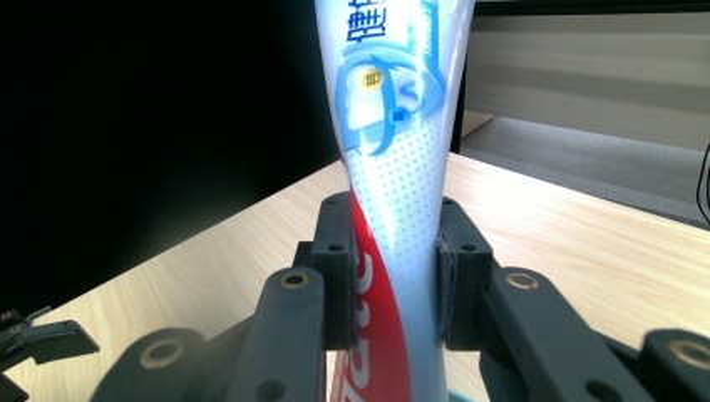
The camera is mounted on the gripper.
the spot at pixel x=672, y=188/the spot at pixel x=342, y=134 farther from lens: The spot at pixel x=672, y=188.
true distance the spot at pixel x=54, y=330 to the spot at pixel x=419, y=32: 9.9 inches.
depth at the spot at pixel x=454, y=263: 3.0 inches.
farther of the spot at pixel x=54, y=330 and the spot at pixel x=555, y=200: The spot at pixel x=555, y=200.
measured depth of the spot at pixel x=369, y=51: 3.0 inches.
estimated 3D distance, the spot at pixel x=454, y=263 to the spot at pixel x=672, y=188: 56.1 inches.
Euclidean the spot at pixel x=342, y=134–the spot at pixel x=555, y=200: 14.9 inches.
